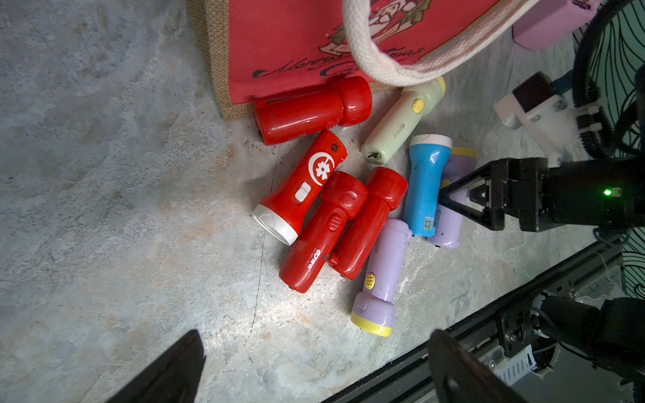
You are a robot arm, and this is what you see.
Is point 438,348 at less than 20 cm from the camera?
Yes.

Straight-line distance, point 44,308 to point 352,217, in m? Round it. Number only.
0.27

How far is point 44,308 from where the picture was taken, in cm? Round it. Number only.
18

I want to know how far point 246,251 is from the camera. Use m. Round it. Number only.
0.24

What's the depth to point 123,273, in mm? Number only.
198

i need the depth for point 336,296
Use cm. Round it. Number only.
28

